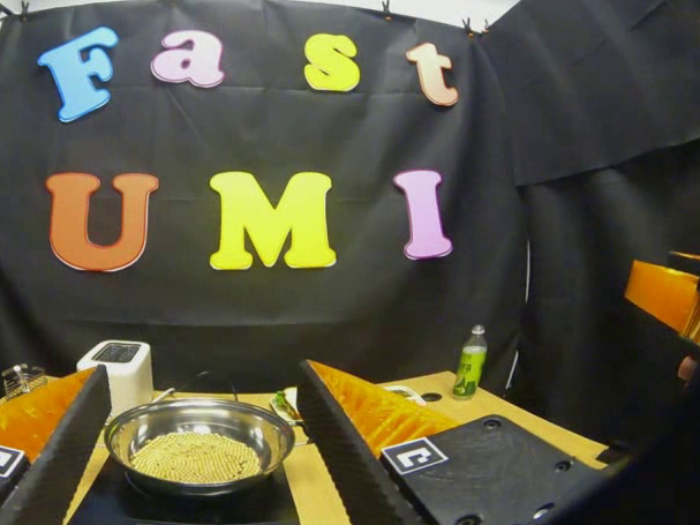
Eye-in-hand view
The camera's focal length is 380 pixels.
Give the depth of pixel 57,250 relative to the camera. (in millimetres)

748mm

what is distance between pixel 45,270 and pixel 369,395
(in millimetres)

997mm

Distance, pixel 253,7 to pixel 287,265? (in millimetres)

1064mm

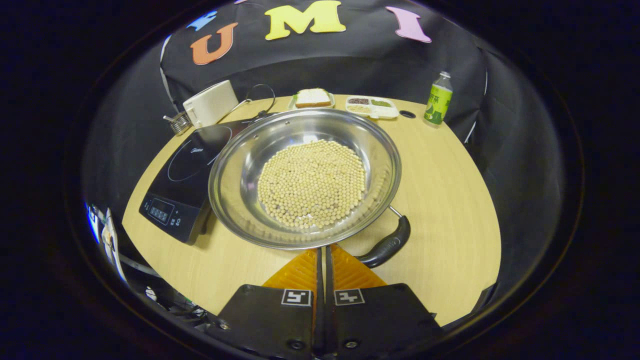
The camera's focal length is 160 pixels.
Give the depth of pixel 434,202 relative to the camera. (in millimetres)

231mm

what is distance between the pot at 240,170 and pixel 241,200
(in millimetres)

60mm

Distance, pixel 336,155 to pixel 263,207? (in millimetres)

144mm

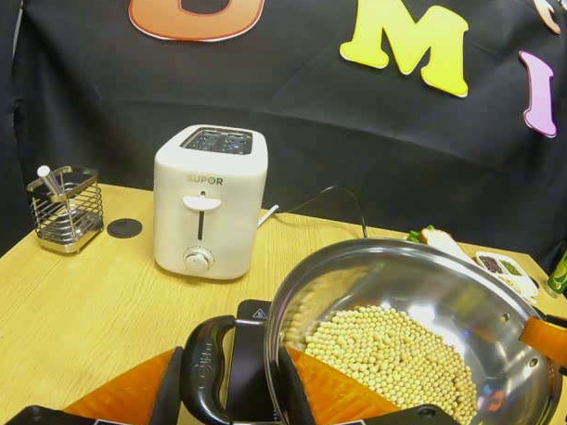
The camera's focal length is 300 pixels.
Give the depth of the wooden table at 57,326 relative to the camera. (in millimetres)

204mm

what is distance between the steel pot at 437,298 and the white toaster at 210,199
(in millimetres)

251mm

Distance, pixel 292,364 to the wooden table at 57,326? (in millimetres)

241mm

